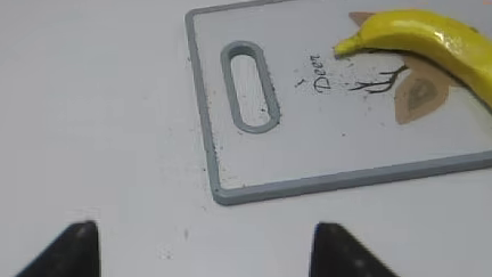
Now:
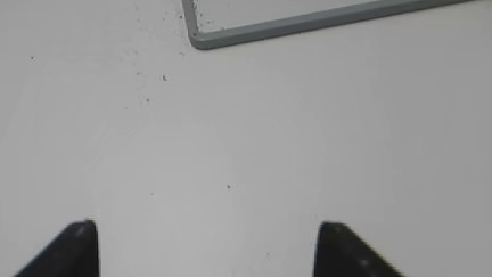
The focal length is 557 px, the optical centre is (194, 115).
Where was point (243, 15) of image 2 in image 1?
[264, 171]
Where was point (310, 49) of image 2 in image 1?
[331, 210]
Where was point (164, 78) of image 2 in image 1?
[185, 233]
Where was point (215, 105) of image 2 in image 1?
[236, 266]
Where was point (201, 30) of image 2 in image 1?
[223, 185]
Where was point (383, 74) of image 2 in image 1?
[406, 242]
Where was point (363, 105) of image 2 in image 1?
hidden
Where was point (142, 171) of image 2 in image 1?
out of view
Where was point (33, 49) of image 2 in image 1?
[58, 196]
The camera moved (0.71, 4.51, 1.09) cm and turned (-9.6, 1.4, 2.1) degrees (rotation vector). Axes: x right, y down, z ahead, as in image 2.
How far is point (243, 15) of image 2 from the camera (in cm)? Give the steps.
Match in image 1: (264, 171)
Lens distortion: small
With the camera's turn undone = (264, 171) rotated by (9.6, -1.4, -2.1) degrees = (250, 75)
Shift in y = 75 - 15 = 60 px
Pixels from centre = 75 - 115 = -40 px
Depth = (focal length × move down - pixels from centre × move ahead) / shift = (557 × 4.51 - (-40) × 1.09) / 60 = (2512.07 - (-43.6)) / 60 = 2555.67 / 60 = 42.6 cm
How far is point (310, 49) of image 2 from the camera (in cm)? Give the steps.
Match in image 1: (331, 210)
Lens distortion: small
With the camera's turn undone = (331, 210) rotated by (9.6, -1.4, -2.1) degrees = (317, 111)
Shift in y = 111 - 49 = 62 px
Pixels from centre = 111 - 115 = -4 px
Depth = (focal length × move down - pixels from centre × move ahead) / shift = (557 × 4.51 - (-4) × 1.09) / 62 = (2512.07 - (-4.36)) / 62 = 2516.43 / 62 = 40.6 cm
